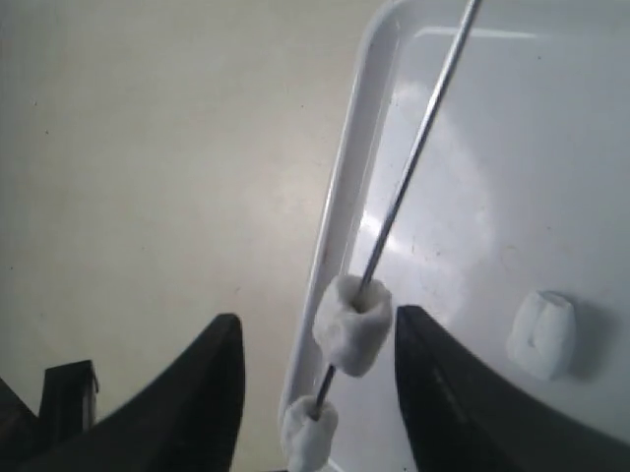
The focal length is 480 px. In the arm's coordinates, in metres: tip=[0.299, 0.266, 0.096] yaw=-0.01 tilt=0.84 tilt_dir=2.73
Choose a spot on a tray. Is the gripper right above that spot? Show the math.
Tray: pixel (515, 208)
Spot straight below the gripper: (506, 290)
Gap right in the image ≈ 0.002 m
Gap up in the image ≈ 0.033 m
Image right, in the arm's axes = (cos(yaw), sin(yaw)) = (cos(-0.01), sin(-0.01)) = (1.000, -0.010)
Image up, in the arm's axes = (-sin(yaw), cos(yaw)) = (0.010, 1.000)
Move = gap right * image right + gap up * image up = 0.002 * (1.000, -0.010) + 0.033 * (0.010, 1.000) = (0.002, 0.033) m
New position = tip + move = (0.299, 0.266) + (0.002, 0.033) = (0.301, 0.299) m
Length of the move = sqrt(0.002^2 + 0.033^2) = 0.033 m
Lined up (within 0.02 m)? 0.033 >= 0.02, so no
